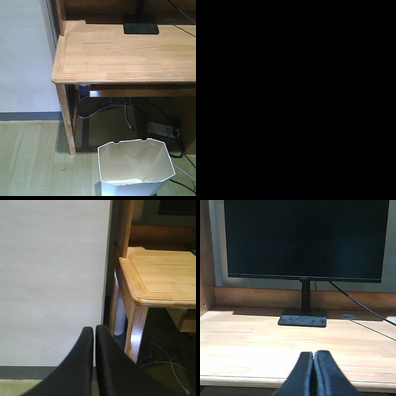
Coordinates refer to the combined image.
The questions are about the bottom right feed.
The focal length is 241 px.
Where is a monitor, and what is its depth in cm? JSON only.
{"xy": [304, 242], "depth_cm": 83.2}
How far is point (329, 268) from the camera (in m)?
0.859
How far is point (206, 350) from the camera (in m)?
0.657
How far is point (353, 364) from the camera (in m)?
0.617
